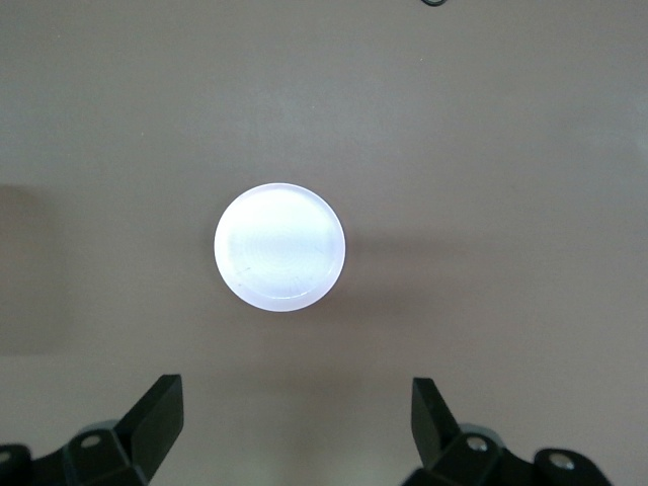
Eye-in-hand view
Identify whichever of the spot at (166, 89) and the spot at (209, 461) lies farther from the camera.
spot at (209, 461)
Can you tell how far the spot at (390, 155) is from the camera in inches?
21.5
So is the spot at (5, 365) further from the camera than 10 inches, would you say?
yes
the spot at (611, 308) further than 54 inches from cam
no
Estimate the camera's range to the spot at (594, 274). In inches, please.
22.8
